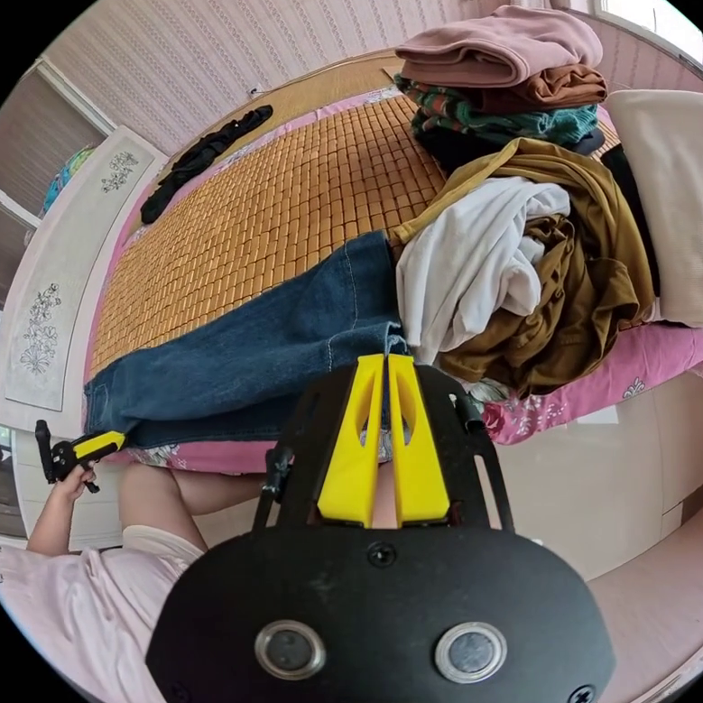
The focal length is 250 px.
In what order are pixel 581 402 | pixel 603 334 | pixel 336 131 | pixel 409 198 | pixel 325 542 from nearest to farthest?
pixel 325 542 → pixel 603 334 → pixel 581 402 → pixel 409 198 → pixel 336 131

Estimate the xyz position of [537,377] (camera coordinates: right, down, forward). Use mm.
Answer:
(184, 26, 207)

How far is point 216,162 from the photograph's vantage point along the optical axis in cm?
76.9

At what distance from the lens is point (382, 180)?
0.406 meters

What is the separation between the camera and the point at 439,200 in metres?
0.260

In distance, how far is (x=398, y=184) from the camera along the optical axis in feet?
1.282

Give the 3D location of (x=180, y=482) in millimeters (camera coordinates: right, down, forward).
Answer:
(-469, 340, 547)

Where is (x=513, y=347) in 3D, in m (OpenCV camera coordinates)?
(0.158, -0.004, 0.214)

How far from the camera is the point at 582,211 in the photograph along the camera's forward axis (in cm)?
18.2

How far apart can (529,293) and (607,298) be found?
0.273 ft

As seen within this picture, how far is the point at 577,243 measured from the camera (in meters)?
0.188

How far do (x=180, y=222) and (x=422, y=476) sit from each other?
97.0 centimetres

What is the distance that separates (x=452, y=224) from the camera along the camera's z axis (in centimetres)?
22.3

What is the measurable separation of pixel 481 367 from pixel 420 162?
40.3cm

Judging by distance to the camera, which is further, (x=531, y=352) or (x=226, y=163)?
(x=226, y=163)

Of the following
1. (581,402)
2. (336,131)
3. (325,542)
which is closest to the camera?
(325,542)

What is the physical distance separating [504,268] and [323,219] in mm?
343

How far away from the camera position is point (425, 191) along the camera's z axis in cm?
36.3

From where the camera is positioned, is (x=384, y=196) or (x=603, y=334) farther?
(x=384, y=196)

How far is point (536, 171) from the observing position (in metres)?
0.204

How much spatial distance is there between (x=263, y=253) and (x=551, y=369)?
0.500 meters

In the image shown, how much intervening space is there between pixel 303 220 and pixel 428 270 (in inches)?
12.38
